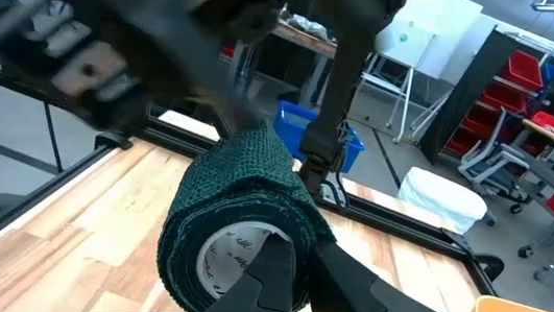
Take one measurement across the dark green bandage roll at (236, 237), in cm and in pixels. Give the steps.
Actual span ≈ 5.5 cm
Edge pixels: (161, 279), (310, 197)
Span in pixels = sqrt((310 - 161)^2 + (279 - 197)^2) = 170 px
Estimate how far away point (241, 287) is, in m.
0.068
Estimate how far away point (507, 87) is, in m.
3.666
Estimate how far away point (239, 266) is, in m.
0.105
